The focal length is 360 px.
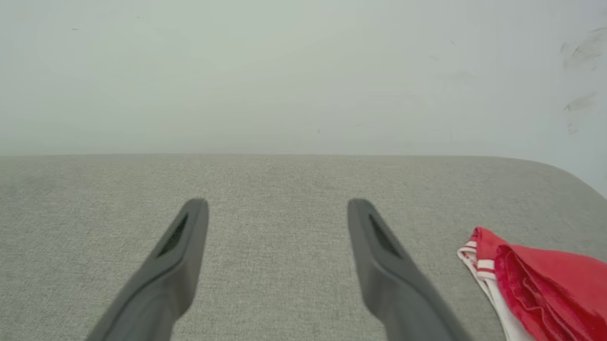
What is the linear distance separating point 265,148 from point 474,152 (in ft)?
1.26

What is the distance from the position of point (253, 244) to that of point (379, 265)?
0.831ft

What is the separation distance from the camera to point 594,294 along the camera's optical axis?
0.823ft

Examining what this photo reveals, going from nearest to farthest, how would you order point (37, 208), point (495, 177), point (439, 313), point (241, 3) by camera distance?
point (439, 313), point (37, 208), point (495, 177), point (241, 3)

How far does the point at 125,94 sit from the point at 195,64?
5.84 inches

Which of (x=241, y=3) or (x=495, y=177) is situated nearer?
(x=495, y=177)

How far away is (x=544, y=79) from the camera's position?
2.042ft

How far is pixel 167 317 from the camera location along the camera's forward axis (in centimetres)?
7.2

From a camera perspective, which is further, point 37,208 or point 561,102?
point 561,102

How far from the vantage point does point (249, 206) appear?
38.0cm

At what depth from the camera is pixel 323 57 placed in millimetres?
608

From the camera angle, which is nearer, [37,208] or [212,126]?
[37,208]

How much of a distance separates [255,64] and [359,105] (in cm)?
19.2

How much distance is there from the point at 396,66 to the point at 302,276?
0.44 metres

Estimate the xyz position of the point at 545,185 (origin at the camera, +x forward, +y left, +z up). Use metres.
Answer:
(0.452, -0.291, -0.018)

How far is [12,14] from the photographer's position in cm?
58.0

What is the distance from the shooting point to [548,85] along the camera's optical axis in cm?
62.8

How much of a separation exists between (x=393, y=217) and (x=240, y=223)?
154 mm

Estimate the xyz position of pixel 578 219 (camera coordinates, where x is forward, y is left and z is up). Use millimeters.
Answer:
(388, -285, -51)

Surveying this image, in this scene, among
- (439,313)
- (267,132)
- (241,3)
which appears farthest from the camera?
(267,132)

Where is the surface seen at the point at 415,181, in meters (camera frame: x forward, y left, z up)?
(0.439, -0.132, -0.013)

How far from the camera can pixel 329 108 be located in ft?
2.13

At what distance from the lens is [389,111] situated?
0.65 m
